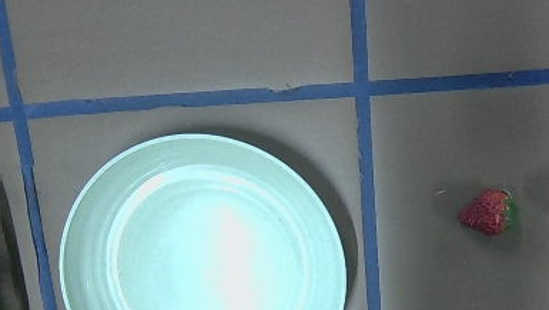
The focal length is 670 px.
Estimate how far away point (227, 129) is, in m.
0.45
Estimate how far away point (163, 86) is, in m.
0.45
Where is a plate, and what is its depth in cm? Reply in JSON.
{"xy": [203, 270], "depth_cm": 47.2}
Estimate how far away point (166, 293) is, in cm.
47.6
